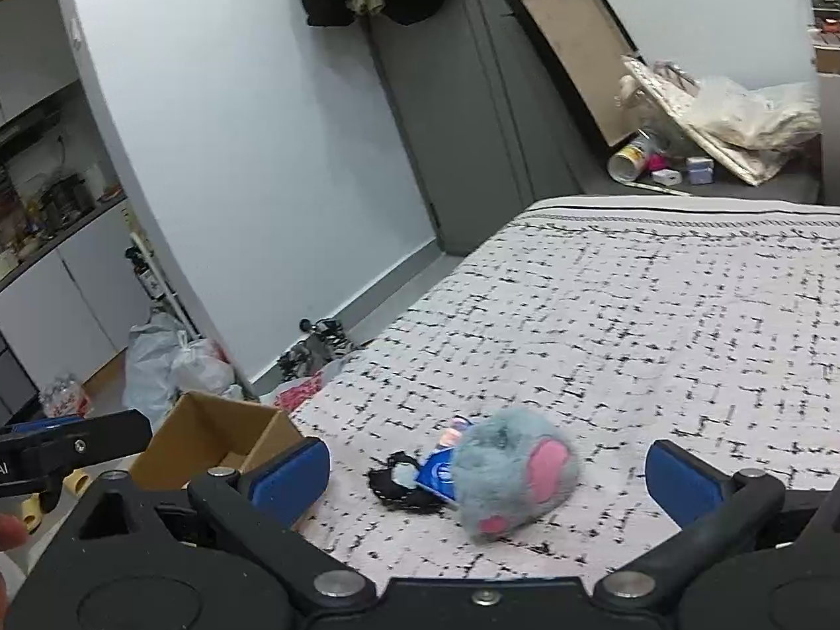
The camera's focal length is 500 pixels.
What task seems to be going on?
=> The gripper seems to be about to pick up an item from the patterned cloth, perhaps to put it in the cardboard box.
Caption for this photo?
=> A robot gripper faces a fluffy toy and a few small items on a black-and-white patterned cloth.
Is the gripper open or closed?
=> It is open.
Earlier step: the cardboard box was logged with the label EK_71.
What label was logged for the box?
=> EK_71
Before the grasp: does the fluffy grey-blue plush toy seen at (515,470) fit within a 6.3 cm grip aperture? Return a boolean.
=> False
